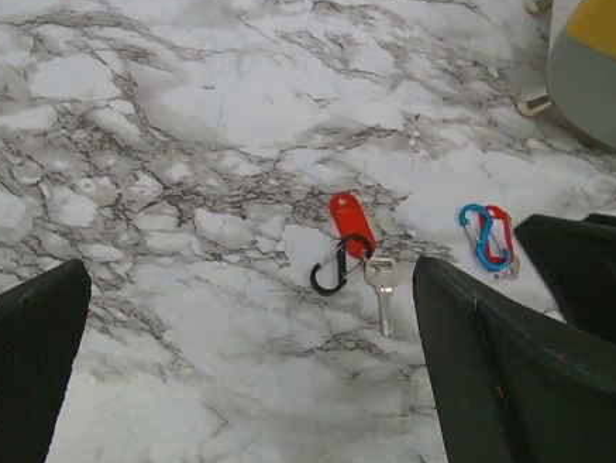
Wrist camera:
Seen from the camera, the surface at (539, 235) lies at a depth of 21cm.
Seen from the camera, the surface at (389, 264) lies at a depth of 38cm.
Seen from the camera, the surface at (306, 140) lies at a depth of 40cm.
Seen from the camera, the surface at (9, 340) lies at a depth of 10cm.
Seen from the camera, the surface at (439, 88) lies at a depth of 45cm.
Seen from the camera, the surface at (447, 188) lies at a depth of 42cm.
